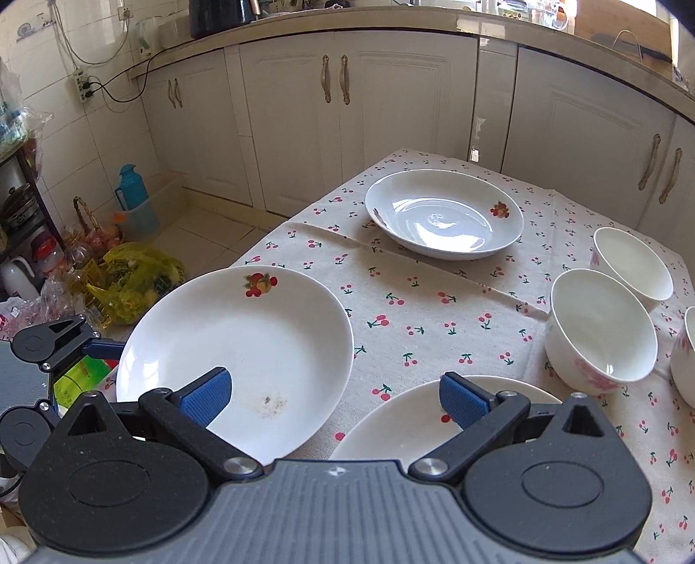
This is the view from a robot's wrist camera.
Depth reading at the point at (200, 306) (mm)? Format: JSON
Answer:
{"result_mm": 269}
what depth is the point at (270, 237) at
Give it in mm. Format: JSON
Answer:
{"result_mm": 363}
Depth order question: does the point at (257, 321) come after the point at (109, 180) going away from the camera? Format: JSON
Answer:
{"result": false}
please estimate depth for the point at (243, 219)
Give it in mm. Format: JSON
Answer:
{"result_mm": 1387}
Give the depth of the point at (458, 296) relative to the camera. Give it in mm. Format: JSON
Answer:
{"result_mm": 277}
